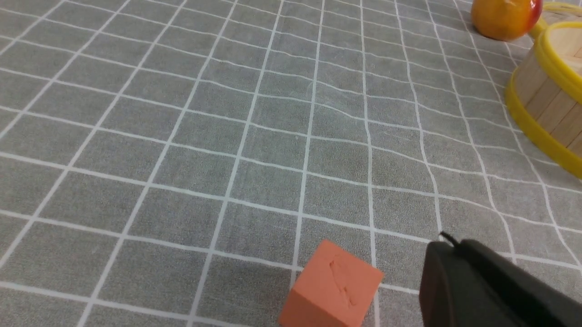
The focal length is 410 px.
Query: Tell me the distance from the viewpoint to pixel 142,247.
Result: around 22.6 centimeters
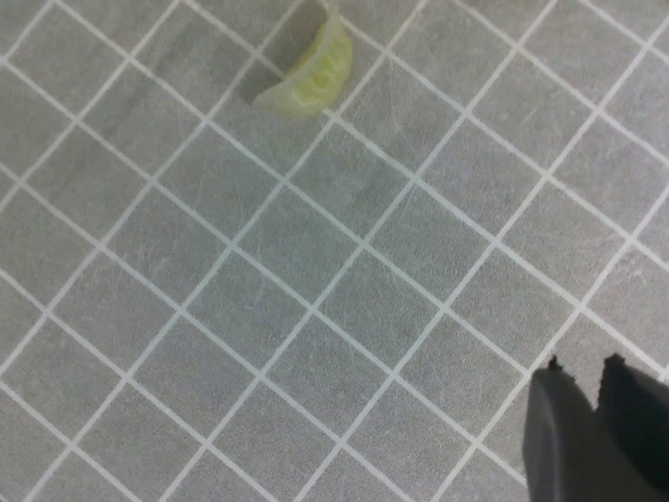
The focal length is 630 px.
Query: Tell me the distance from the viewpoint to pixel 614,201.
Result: around 30.9 centimeters
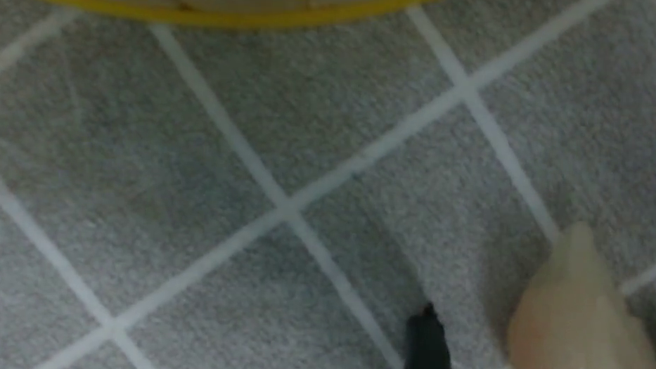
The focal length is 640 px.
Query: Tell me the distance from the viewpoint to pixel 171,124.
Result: around 12.4 centimeters
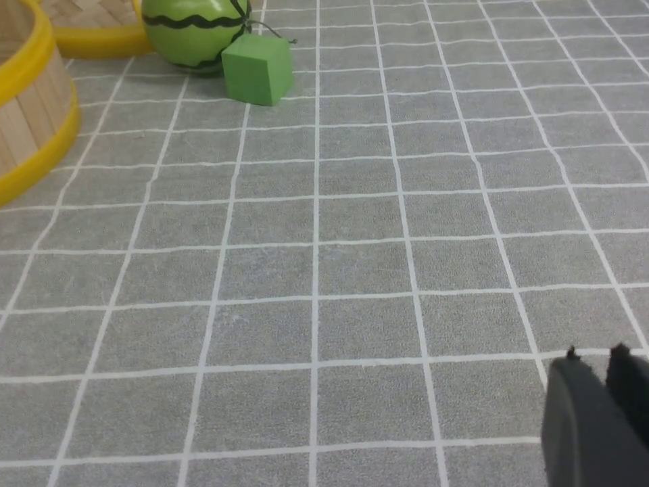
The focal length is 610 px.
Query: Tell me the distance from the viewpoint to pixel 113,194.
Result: around 37.5 centimeters
